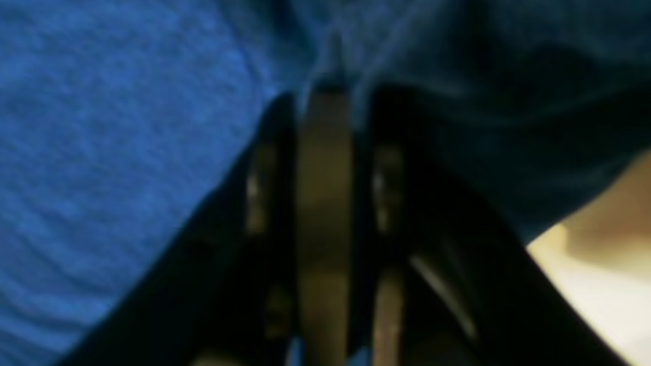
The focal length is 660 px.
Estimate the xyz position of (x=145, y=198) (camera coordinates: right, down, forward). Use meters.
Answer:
(-0.053, 0.005, 0.197)

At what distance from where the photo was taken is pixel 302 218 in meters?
0.091

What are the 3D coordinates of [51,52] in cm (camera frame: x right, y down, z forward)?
(-7.1, -3.4, 17.5)

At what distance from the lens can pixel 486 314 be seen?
0.072 metres

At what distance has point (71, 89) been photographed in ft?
0.592

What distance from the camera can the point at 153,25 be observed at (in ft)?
0.504

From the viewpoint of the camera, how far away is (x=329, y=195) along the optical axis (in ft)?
0.298

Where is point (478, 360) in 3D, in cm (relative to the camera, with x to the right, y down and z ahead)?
(1.7, 1.9, 7.2)

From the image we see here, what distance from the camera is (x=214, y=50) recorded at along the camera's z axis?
151 mm

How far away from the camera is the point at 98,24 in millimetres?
161

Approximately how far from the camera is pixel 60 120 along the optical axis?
19.1 centimetres

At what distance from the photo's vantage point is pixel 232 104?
157mm
